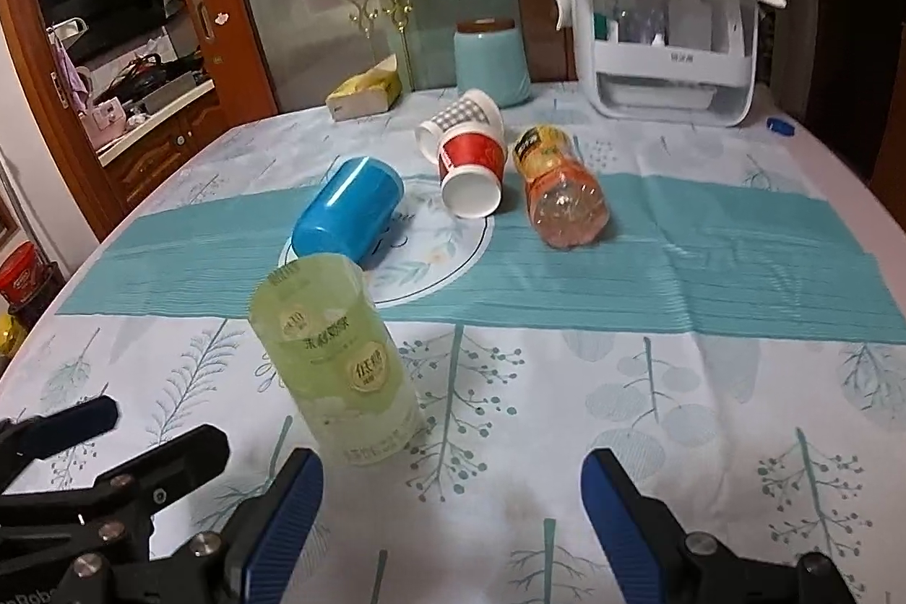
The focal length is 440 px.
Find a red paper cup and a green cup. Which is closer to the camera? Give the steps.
Red paper cup: at (472, 157), depth ≈ 36.7 cm
Green cup: at (315, 320), depth ≈ 17.9 cm
Compare the depths: 17.9 < 36.7
Closer: green cup
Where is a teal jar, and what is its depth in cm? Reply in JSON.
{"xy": [488, 46], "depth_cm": 52.7}
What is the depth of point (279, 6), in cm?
64.2
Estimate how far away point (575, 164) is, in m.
0.328
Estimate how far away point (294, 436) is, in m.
0.261
